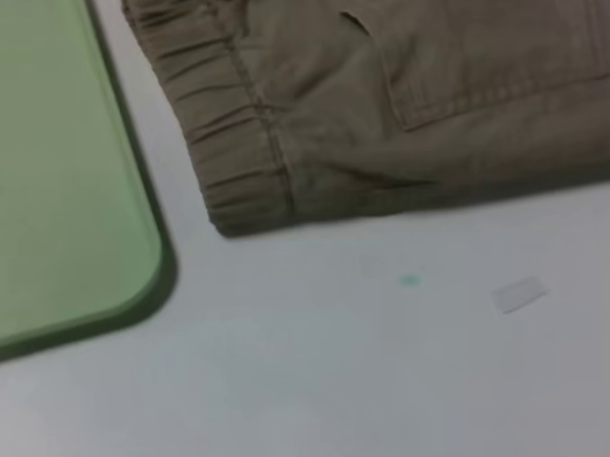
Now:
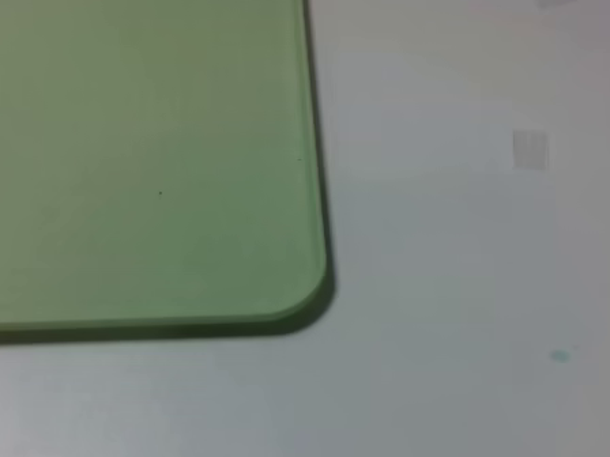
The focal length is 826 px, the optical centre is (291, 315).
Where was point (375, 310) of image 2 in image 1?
[222, 278]
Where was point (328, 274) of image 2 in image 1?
[168, 257]
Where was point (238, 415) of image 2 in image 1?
[105, 420]
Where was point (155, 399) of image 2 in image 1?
[13, 426]
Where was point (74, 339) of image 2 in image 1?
out of view
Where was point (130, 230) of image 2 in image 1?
out of view
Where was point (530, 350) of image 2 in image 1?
[381, 282]
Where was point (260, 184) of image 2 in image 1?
[74, 174]
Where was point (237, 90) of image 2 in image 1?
[27, 79]
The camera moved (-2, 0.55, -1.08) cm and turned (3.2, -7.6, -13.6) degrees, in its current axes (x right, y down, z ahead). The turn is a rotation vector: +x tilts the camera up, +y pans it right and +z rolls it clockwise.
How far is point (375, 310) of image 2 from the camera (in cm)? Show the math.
Match in image 1: (222, 278)
Lens distortion: small
Corrected for the turn = (222, 278) rotated by (-3.2, 7.6, 13.6) degrees = (336, 322)
Parallax in x = 336 - 375 = -39 px
Pixels from centre = 336 - 291 = 45 px
Depth = (focal length * move right - pixels from centre * move ahead) / parallax = (826 * (-2) - 45 * (-1.08)) / (-39) = (-1652 - (-48.6)) / (-39) = -1603.4 / (-39) = 41.1 cm
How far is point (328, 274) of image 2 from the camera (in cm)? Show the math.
Match in image 1: (168, 257)
Lens distortion: small
Corrected for the turn = (168, 257) rotated by (-3.2, 7.6, 13.6) degrees = (289, 289)
Parallax in x = 289 - 328 = -39 px
Pixels from centre = 289 - 291 = -2 px
Depth = (focal length * move right - pixels from centre * move ahead) / parallax = (826 * (-2) - (-2) * (-1.08)) / (-39) = (-1652 - 2.16) / (-39) = -1654.16 / (-39) = 42.4 cm
